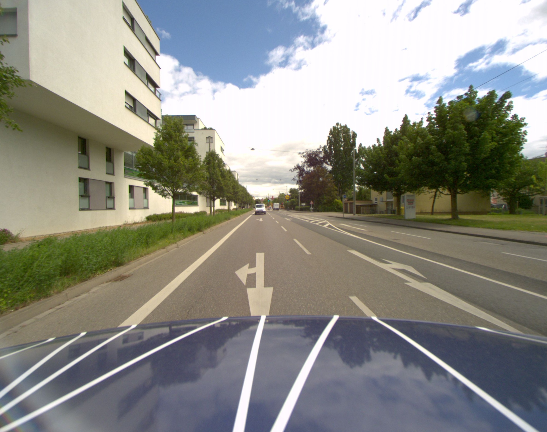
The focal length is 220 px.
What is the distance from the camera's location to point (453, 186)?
18046 millimetres

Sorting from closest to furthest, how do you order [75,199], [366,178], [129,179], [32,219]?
[32,219] → [75,199] → [129,179] → [366,178]

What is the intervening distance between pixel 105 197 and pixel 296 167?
59.8 m

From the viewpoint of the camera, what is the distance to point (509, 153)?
597 inches

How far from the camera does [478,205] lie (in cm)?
3251

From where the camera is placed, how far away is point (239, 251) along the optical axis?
809cm

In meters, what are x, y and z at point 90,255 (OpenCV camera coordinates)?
(-4.48, 0.96, 5.09)

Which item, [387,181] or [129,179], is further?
[387,181]

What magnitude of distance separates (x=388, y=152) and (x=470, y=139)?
10.3 meters

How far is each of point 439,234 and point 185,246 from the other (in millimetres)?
14301

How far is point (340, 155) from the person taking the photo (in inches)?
2712

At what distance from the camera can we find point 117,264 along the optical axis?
5258 mm

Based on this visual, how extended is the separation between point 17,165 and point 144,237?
29.6 ft

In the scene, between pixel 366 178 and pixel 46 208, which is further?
pixel 366 178

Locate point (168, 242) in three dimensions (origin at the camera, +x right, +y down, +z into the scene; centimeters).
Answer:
(-470, 116, 937)

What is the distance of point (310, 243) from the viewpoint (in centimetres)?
930

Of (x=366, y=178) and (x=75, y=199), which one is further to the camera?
(x=366, y=178)

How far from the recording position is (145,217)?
878 inches

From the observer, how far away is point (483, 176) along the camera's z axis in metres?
15.7

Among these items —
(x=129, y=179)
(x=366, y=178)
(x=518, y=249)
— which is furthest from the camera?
(x=366, y=178)

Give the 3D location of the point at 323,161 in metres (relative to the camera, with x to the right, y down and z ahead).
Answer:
(15.34, -16.92, 67.08)

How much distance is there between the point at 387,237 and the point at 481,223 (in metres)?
10.7

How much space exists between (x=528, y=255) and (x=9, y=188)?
861 inches
